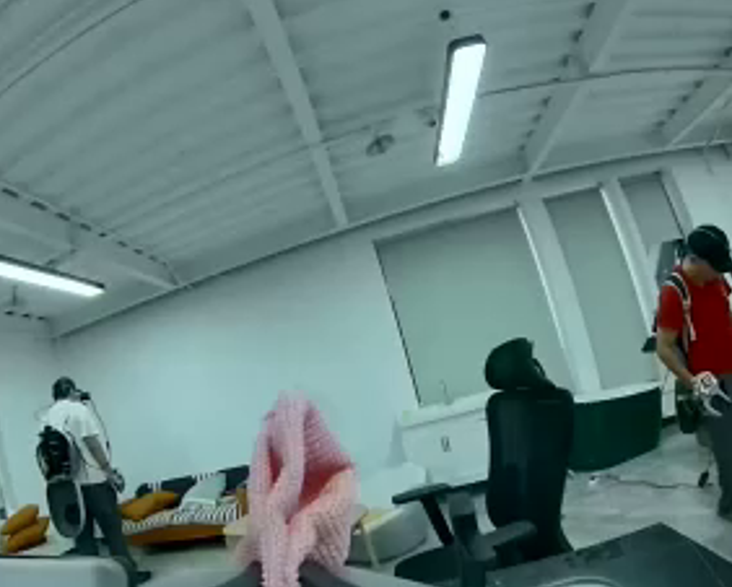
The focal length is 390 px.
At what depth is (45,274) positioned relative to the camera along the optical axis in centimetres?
223.7

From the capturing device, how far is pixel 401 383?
363.4 centimetres

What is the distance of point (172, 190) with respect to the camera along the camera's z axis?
2.66 m

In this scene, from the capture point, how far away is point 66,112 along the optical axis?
5.368 feet

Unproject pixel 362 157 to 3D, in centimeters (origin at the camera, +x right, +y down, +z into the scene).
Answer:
(-1.3, -110.0, 318.7)

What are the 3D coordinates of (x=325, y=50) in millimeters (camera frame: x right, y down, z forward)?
(-175, -1328, 2035)

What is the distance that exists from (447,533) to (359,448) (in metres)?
2.13

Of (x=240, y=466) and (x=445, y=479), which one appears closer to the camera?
(x=445, y=479)

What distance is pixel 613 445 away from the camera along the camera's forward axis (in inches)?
114.73

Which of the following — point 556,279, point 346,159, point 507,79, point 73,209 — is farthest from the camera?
point 556,279

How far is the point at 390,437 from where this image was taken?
136.95 inches

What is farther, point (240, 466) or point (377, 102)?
point (240, 466)

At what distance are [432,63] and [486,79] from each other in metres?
0.52

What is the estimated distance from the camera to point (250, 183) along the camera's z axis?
116.32 inches

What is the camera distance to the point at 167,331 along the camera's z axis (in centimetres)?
374.4

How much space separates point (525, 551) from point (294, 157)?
2757mm

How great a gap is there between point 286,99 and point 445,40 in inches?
39.08

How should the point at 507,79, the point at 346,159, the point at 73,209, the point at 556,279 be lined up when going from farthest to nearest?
the point at 556,279 → the point at 346,159 → the point at 507,79 → the point at 73,209

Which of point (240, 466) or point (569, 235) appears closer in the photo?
point (240, 466)

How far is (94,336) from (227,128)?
301.8 centimetres

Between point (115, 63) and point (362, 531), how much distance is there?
9.326 feet

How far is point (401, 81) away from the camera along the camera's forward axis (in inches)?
97.48

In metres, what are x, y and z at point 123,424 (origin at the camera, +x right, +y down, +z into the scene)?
(-2.595, 1.355, 3.510)
